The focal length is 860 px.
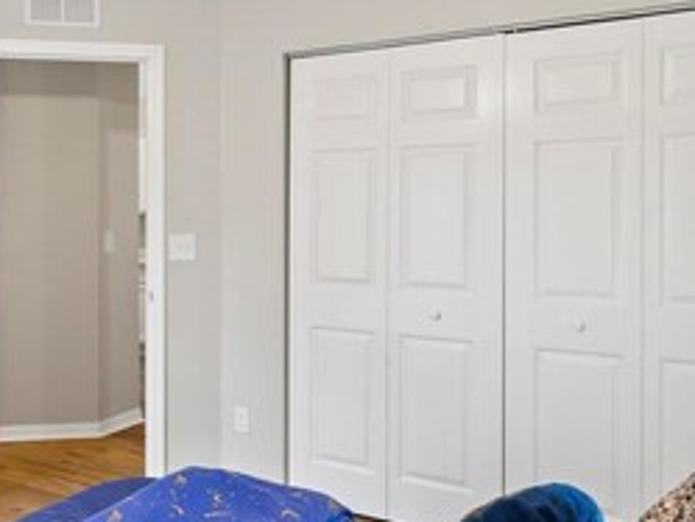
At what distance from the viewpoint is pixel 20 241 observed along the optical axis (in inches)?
190

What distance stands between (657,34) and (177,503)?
2.41 metres

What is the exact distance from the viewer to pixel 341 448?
3.96 metres

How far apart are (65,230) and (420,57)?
2.41 m

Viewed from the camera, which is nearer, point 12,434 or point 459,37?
point 459,37

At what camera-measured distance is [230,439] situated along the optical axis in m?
4.12

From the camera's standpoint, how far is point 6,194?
4.78m

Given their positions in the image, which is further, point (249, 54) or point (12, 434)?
point (12, 434)

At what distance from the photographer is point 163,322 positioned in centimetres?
396

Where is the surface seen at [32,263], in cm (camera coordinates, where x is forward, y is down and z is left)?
(485, 2, 186)

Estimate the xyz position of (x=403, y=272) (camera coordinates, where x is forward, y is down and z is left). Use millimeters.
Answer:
(3797, 42, -205)

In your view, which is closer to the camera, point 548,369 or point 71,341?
point 548,369

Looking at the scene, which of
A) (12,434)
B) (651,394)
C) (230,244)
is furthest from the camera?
(12,434)

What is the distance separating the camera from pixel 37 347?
16.0ft

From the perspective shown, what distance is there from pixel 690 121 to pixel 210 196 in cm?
196

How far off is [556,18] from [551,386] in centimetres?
139

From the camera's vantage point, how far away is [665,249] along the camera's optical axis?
3382 millimetres

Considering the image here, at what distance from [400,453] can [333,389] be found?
15.2 inches

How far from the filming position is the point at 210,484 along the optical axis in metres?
2.20

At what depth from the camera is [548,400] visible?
3.58 meters

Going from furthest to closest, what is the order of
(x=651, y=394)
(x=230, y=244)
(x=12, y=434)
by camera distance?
(x=12, y=434)
(x=230, y=244)
(x=651, y=394)

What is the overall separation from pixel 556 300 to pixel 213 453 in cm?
170

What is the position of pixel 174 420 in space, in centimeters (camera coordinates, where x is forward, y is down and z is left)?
(400, 74, 82)
